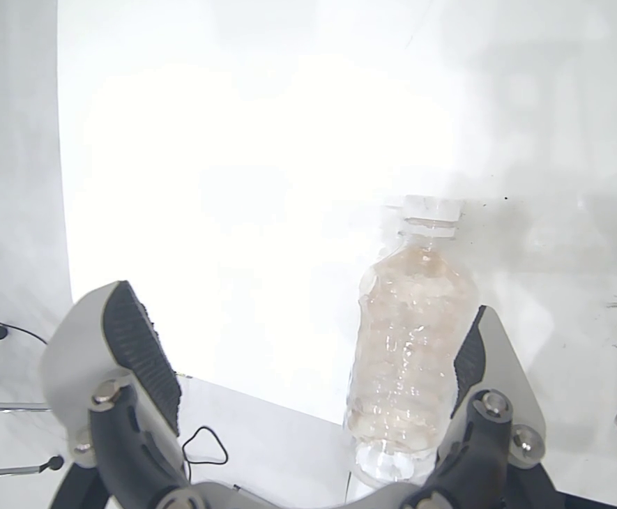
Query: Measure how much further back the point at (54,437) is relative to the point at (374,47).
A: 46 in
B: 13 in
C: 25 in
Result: A
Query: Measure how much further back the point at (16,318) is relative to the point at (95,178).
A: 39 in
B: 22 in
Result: A
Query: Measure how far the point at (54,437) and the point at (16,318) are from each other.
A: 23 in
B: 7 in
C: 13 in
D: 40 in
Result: A
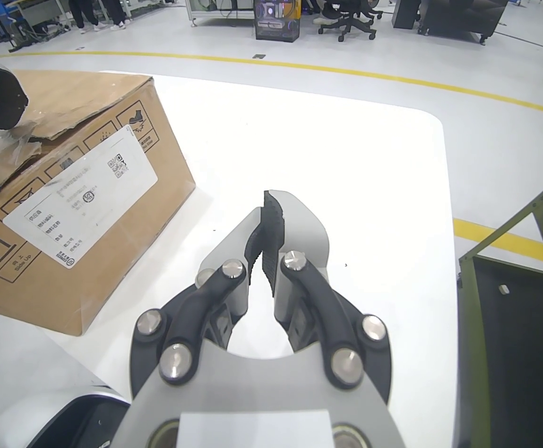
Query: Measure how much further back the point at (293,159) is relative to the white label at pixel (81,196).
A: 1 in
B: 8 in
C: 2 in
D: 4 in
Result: B
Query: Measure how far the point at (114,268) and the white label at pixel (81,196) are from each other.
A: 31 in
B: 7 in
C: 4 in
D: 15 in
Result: C
